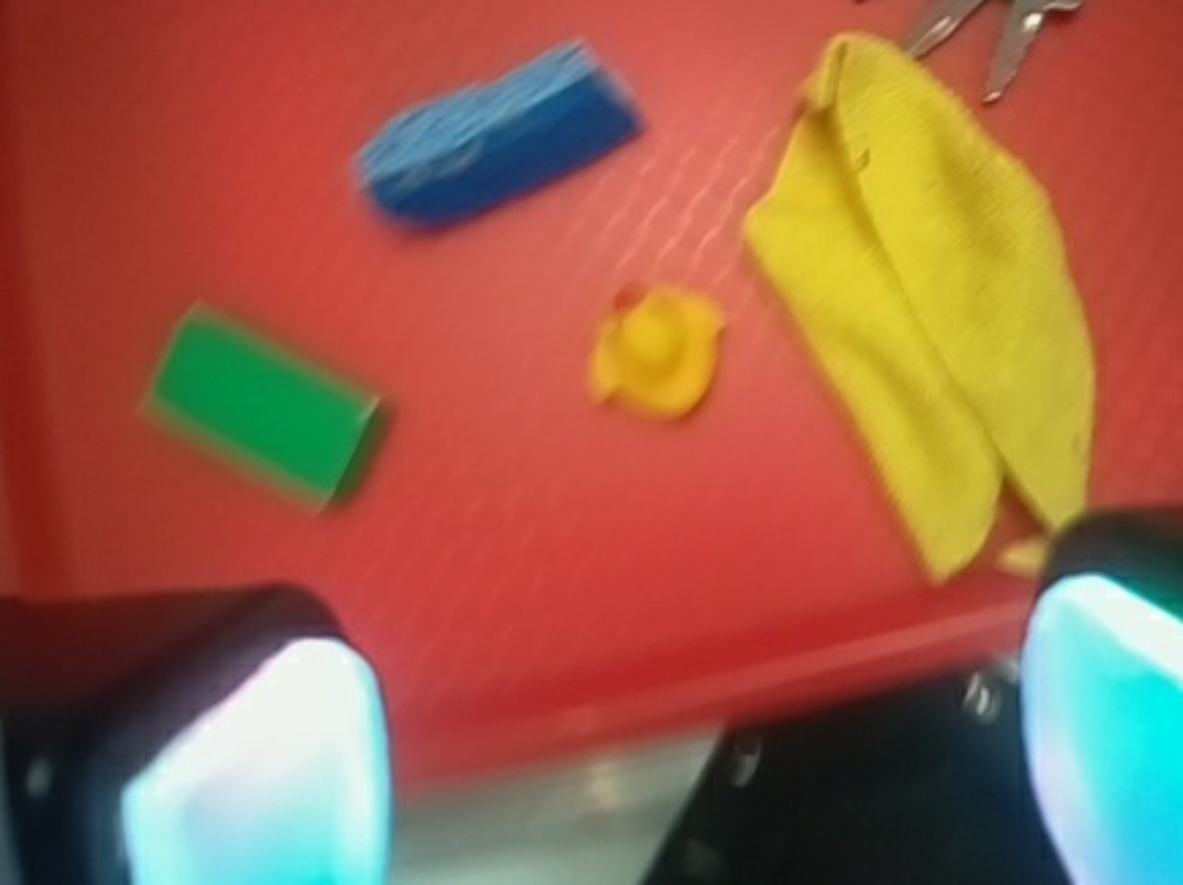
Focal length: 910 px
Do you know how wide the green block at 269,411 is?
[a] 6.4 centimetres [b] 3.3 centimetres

b

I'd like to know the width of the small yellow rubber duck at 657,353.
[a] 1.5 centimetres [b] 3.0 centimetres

b

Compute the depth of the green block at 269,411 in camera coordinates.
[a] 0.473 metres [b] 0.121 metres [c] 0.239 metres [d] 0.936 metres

c

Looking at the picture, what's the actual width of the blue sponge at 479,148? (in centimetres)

3.1 centimetres

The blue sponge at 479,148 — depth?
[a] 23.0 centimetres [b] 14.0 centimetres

a

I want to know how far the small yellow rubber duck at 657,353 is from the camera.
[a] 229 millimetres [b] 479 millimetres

a

